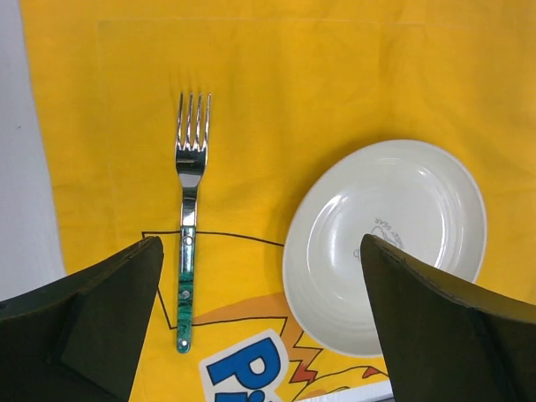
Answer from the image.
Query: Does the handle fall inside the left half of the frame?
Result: Yes.
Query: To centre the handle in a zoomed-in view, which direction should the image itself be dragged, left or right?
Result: Right.
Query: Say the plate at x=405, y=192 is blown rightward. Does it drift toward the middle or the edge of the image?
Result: The edge.
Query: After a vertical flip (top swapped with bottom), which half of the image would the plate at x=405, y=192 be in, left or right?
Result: Right.
